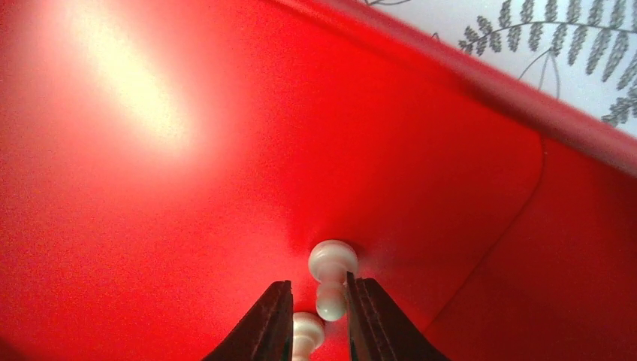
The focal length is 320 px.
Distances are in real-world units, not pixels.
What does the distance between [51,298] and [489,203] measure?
160mm

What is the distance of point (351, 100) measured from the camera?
0.087 meters

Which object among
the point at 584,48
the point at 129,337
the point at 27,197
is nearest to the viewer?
the point at 584,48

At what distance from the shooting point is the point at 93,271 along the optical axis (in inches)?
4.53

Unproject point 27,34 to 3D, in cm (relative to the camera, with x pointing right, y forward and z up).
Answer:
(-7.5, 8.2, 3.8)

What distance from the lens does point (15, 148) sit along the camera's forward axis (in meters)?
0.095

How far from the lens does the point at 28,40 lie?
0.272 ft

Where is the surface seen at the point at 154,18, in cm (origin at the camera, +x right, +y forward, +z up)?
(-4.1, 8.0, 4.1)

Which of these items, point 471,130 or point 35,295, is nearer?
point 471,130

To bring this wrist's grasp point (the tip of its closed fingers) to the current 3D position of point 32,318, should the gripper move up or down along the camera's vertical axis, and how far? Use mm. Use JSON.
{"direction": "down", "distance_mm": 20}

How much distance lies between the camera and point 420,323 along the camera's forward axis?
4.64 inches

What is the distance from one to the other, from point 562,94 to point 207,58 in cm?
9.3

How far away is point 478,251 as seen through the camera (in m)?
0.104

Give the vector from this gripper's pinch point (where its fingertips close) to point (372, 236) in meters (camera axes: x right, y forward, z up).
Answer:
(0.015, 0.008, 0.017)

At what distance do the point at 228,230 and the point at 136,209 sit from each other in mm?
30

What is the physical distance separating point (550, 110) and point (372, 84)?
4.8 cm

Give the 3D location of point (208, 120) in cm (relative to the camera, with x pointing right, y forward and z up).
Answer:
(-3.1, 9.0, 1.7)

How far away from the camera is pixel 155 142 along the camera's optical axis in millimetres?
93

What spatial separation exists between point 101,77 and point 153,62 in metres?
0.015

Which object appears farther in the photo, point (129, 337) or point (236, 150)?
point (129, 337)

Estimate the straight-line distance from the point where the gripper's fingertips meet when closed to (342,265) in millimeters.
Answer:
11

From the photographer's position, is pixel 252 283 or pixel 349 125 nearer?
pixel 349 125

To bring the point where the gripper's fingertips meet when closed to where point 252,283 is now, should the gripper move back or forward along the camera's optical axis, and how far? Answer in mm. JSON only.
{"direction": "forward", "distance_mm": 19}

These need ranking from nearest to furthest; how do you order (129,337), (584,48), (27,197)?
(584,48)
(27,197)
(129,337)

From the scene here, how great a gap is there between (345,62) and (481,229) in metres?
0.066

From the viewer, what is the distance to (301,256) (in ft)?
0.354

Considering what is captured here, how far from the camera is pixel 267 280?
113 mm
